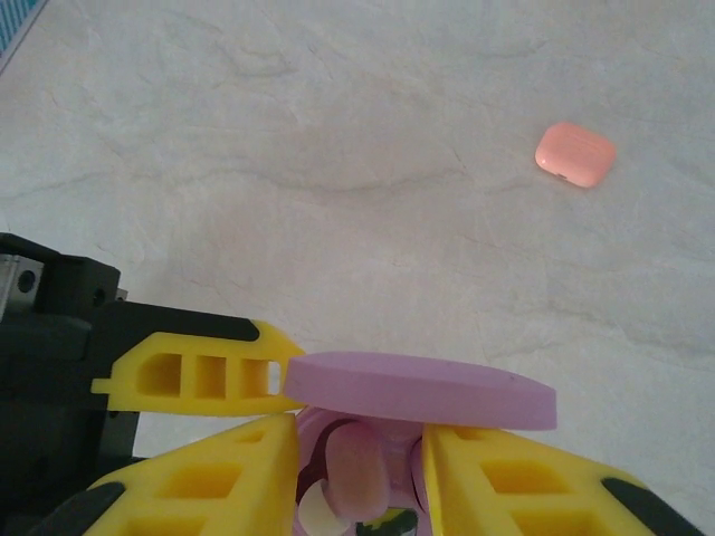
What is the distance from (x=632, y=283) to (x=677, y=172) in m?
0.105

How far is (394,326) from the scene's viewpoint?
386 mm

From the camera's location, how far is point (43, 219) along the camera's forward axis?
1.514ft

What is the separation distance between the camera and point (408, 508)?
10.9cm

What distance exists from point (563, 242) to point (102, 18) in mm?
551

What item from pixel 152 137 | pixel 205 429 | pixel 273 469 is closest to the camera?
pixel 273 469

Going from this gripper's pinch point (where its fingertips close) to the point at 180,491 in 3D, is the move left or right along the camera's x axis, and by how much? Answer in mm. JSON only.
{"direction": "left", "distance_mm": 29}

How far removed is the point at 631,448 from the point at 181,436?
379mm

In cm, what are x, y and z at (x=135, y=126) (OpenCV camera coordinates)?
(-23.1, -15.2, 46.4)

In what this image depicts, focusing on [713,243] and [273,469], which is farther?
[713,243]

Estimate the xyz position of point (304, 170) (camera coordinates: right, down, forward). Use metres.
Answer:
(-0.046, -0.096, 0.425)

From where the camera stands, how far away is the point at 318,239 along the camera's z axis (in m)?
0.411

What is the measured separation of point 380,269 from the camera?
39.7 centimetres

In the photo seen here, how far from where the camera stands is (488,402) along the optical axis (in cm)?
8.1

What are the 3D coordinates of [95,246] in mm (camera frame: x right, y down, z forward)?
(-263, -24, 446)

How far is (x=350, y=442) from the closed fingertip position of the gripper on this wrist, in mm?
13

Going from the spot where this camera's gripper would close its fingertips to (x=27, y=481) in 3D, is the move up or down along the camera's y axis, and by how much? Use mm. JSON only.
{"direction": "down", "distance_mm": 18}

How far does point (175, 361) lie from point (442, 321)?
297 mm

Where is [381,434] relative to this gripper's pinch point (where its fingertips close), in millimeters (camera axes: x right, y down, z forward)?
(6, 6, 16)

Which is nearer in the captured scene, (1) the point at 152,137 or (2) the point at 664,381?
(2) the point at 664,381

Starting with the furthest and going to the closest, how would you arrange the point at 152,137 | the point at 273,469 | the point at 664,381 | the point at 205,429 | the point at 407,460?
the point at 152,137 > the point at 205,429 > the point at 664,381 > the point at 407,460 > the point at 273,469

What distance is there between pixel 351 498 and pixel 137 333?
6.4 centimetres

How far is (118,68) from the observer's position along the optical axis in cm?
48.1

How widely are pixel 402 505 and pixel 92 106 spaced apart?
0.530 m

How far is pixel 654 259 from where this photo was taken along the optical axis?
14.30 inches

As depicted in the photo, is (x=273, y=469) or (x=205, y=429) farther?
(x=205, y=429)

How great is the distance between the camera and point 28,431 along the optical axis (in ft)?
0.354
